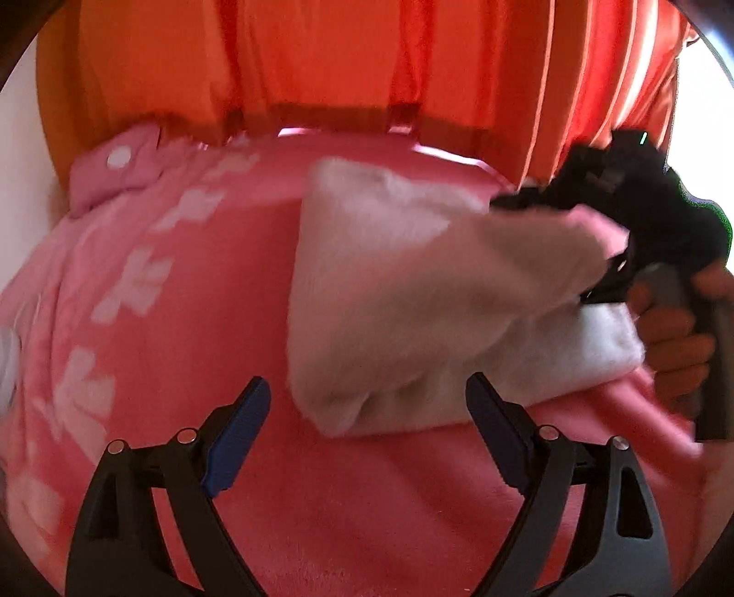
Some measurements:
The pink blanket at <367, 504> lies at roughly 13.7 cm from the camera.
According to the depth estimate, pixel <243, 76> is 35.4 cm from the camera.
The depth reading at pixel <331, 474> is 14.8 cm.
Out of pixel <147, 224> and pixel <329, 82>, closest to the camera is pixel <147, 224>.
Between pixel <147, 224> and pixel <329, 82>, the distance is 39.4 cm.
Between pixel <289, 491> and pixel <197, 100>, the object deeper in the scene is pixel <197, 100>.
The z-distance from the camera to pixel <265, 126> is 46.2 cm.
